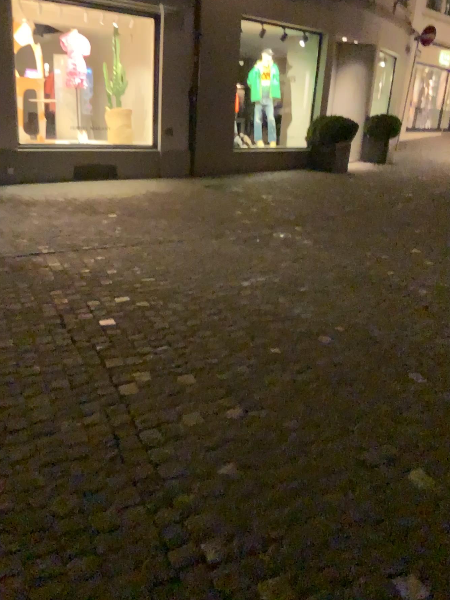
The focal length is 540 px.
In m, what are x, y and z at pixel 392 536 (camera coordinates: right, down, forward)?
(0.57, 0.80, 1.82)

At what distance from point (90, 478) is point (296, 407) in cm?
101

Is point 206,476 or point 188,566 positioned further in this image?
point 206,476

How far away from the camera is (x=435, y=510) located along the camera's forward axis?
195cm

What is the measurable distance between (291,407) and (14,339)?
1.60 meters

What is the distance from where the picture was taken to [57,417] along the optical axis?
7.63 ft

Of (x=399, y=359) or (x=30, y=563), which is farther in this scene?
(x=399, y=359)

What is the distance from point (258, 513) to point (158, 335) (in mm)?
1487

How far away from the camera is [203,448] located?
7.18 feet

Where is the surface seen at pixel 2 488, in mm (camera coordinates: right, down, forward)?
(-790, 668, 1899)

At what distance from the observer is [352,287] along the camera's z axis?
4.18 metres

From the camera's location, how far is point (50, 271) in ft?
13.7

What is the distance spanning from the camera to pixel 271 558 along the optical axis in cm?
169

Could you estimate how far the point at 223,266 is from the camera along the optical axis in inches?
176

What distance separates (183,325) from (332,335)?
920 mm

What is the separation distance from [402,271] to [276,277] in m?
1.19

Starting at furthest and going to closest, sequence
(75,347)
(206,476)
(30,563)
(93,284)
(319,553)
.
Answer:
1. (93,284)
2. (75,347)
3. (206,476)
4. (319,553)
5. (30,563)

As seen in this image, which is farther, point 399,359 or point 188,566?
point 399,359

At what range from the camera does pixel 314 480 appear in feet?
6.73

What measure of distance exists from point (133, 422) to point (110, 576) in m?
0.78

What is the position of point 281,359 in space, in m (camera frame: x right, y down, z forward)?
(0.31, 0.33, 2.96)

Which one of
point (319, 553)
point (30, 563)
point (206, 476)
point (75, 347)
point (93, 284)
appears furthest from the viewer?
point (93, 284)

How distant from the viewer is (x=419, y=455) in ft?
7.35
